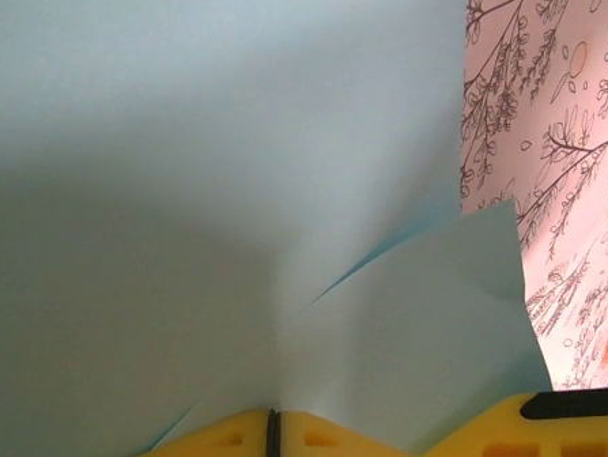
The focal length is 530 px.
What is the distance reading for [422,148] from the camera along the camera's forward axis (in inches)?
4.01

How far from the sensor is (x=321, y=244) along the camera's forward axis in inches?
3.50

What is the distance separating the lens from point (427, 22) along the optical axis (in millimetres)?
91

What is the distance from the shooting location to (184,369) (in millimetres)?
75

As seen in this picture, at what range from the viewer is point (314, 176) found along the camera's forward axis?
0.271 ft

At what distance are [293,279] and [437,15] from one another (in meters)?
0.051

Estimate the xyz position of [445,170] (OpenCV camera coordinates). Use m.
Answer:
(0.028, -0.012, 0.110)

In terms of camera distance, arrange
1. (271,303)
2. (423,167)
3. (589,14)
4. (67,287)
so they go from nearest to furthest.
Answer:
1. (67,287)
2. (271,303)
3. (423,167)
4. (589,14)

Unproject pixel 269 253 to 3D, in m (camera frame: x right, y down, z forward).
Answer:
(-0.005, 0.004, 0.081)

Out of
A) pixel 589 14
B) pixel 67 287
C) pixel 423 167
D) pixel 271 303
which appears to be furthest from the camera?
pixel 589 14

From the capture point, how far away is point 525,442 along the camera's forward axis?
9.8cm

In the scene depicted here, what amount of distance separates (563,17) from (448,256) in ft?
0.220

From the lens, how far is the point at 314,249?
0.289 ft

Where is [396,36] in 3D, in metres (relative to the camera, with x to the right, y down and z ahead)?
(0.015, -0.031, 0.086)

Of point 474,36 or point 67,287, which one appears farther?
point 474,36

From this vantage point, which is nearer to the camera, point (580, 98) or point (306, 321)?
point (306, 321)

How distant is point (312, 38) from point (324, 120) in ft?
0.040

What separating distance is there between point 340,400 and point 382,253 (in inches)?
1.11

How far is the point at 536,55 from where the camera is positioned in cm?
12.4

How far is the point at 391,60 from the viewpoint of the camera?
0.286ft

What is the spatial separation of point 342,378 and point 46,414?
0.053 m

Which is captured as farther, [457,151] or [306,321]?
[457,151]

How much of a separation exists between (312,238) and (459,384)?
0.153 feet
